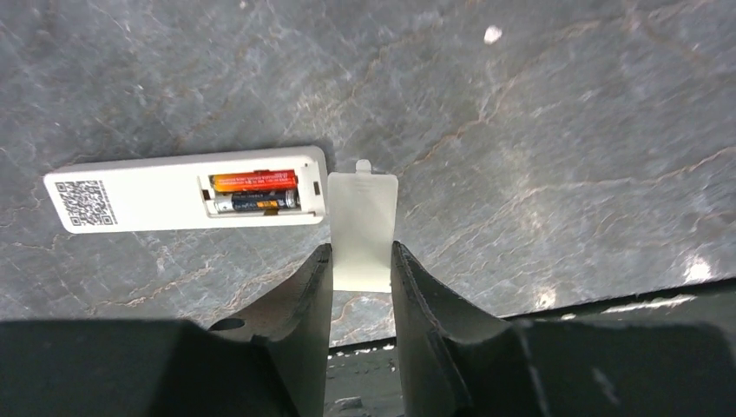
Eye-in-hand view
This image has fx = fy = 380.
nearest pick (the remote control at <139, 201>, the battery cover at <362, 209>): The battery cover
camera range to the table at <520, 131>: 17.7 centimeters
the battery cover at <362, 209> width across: 2.3 centimeters
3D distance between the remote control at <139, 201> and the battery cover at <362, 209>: 12.9 centimeters
